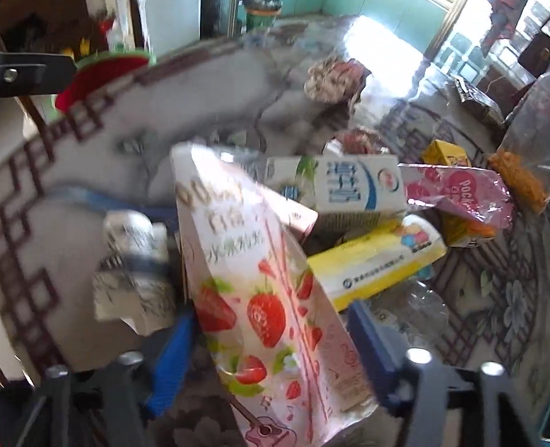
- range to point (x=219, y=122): 0.29 m.
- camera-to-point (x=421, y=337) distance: 0.16 m.
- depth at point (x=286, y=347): 0.11 m.
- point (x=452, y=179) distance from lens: 0.25 m.
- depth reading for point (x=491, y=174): 0.23 m.
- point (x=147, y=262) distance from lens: 0.16 m.
